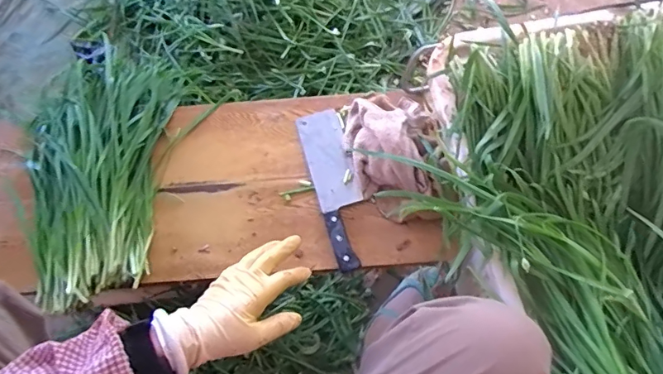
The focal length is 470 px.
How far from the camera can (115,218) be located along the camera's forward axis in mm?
664

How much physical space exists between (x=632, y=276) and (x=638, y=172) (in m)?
0.144

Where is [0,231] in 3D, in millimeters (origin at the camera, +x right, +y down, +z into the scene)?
(-517, 69, 738)

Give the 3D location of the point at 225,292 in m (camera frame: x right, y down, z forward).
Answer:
(-0.115, 0.114, 0.511)

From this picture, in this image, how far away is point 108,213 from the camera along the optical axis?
662mm

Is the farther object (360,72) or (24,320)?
(360,72)

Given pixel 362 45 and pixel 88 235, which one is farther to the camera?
pixel 362 45

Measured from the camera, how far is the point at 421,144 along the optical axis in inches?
28.07

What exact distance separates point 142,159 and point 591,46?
66.1 cm

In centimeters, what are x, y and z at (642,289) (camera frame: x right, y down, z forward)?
(38.4, 12.6, 58.3)

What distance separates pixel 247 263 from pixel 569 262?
389mm

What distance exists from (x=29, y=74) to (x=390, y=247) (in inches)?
38.42

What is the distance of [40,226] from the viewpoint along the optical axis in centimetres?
71.5

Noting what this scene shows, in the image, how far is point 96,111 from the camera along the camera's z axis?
0.735m

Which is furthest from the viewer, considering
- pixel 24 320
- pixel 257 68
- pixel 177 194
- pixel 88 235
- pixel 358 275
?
pixel 257 68

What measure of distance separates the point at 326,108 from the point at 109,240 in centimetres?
38.5

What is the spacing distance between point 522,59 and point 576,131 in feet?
0.387

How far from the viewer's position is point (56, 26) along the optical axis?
44.68 inches

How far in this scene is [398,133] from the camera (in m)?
0.689

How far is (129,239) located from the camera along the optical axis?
677mm

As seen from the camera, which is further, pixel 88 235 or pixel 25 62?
pixel 25 62

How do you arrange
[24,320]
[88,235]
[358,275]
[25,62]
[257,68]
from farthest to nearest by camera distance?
[25,62], [257,68], [358,275], [88,235], [24,320]

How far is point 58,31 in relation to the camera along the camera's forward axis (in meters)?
1.137
